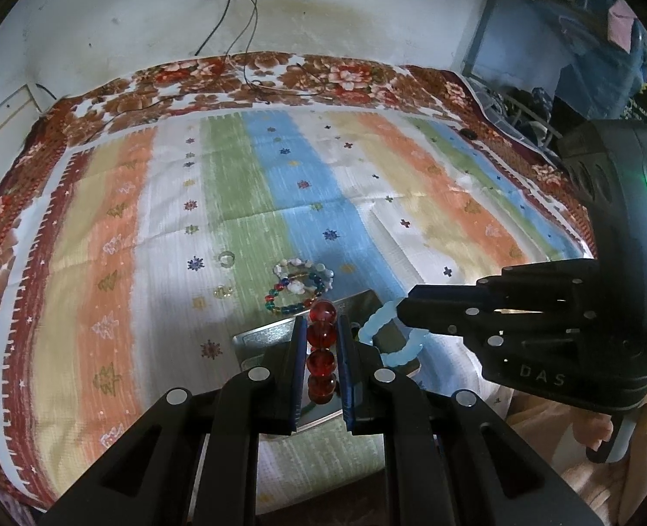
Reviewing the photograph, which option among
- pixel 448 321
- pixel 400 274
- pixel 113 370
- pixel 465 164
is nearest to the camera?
pixel 448 321

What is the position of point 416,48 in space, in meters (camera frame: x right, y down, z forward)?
(0.460, -1.047, 0.926)

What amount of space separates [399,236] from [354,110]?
20.81 inches

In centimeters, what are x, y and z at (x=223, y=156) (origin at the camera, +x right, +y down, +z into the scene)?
(-19.3, -20.7, 46.0)

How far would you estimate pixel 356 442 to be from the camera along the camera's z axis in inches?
8.57

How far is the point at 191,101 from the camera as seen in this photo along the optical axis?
24.01 inches

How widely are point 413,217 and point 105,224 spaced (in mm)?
521

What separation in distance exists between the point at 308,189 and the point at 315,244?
117 millimetres

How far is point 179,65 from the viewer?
0.687 m

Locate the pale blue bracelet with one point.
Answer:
(392, 336)

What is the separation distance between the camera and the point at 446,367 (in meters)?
0.274

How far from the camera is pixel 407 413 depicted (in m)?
0.062

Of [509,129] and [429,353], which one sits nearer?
[429,353]

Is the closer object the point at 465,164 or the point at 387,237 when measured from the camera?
the point at 387,237

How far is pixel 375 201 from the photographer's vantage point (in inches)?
17.43

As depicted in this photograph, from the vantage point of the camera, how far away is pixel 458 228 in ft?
1.457

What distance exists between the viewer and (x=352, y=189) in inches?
17.73

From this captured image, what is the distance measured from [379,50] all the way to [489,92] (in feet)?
2.184
